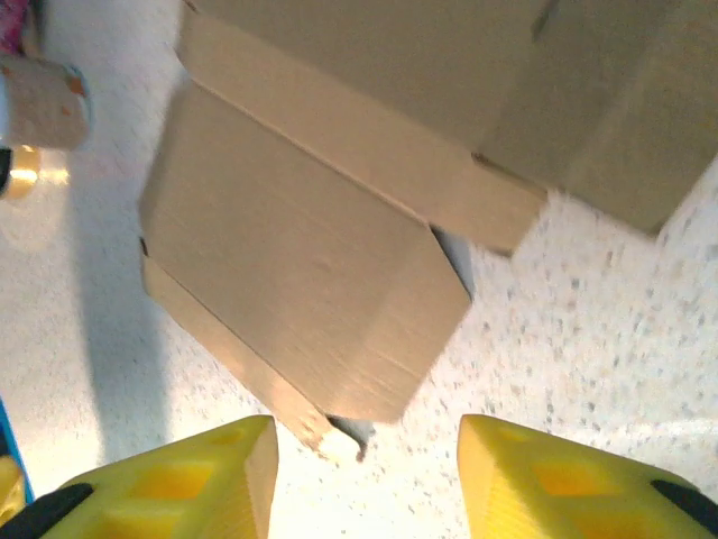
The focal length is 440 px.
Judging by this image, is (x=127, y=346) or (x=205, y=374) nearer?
(x=205, y=374)

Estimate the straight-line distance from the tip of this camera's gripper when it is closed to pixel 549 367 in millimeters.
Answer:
144

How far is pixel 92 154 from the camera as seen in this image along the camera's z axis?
1.266 feet

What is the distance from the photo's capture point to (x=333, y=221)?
0.830ft

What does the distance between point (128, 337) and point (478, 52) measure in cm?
37.7

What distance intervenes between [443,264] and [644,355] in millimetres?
96

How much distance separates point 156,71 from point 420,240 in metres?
0.243

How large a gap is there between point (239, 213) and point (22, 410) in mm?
526

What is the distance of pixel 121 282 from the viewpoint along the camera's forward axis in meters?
0.395

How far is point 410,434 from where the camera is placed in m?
0.255

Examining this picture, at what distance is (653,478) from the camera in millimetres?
63

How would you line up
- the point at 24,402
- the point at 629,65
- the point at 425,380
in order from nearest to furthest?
the point at 629,65 → the point at 425,380 → the point at 24,402

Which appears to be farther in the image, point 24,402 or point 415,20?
point 24,402

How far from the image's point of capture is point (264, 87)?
10.12 inches

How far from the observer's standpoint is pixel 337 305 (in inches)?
10.38

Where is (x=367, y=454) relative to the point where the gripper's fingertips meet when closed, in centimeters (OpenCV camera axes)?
(0.3, 7.9, 18.2)

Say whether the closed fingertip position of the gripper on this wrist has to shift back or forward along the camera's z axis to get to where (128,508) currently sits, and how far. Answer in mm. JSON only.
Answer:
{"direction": "back", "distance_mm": 34}

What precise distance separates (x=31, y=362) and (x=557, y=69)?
2.096 feet

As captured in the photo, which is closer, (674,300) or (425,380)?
(674,300)

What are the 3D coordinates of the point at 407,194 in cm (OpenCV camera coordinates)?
(2.4, -4.0, 22.5)

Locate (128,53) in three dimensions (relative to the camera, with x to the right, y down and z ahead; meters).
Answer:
(-0.179, -0.170, 0.334)

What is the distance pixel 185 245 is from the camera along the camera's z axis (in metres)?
0.319

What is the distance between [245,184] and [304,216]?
5.1 centimetres

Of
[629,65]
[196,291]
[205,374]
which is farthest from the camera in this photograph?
[205,374]

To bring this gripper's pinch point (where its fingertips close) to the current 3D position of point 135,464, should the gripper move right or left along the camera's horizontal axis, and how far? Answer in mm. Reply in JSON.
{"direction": "left", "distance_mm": 37}

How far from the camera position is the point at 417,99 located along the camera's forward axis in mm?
212

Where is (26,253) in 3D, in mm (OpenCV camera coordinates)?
(-380, -24, 494)
